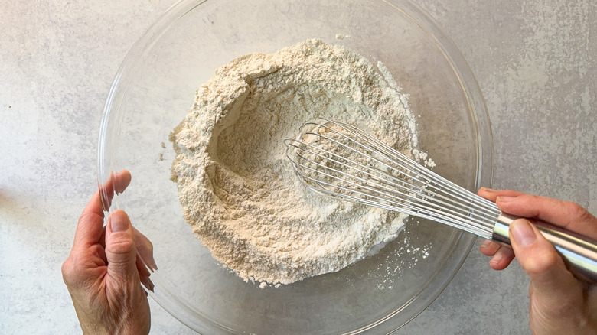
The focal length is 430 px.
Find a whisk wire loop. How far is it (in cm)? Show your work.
Position in the image: (383, 178)
Edges: (286, 140), (494, 221)
Apparent span = sqrt((494 - 286)^2 + (221 - 140)^2) = 223 px
True span ≈ 15.0 cm
Distance = focal length * true span / apparent span = 430 * 15.0 / 223 = 28.9 cm
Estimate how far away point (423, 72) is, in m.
0.29
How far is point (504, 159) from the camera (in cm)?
31.6
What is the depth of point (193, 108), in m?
0.28
